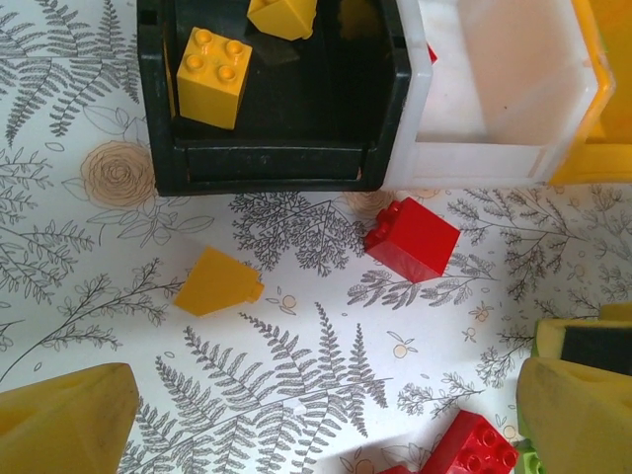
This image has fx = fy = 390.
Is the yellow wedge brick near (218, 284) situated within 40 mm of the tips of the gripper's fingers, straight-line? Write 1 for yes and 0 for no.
0
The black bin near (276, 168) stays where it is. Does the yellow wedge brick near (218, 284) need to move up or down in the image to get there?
up
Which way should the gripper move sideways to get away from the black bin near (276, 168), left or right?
right
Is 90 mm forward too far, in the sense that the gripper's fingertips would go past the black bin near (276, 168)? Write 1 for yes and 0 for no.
0
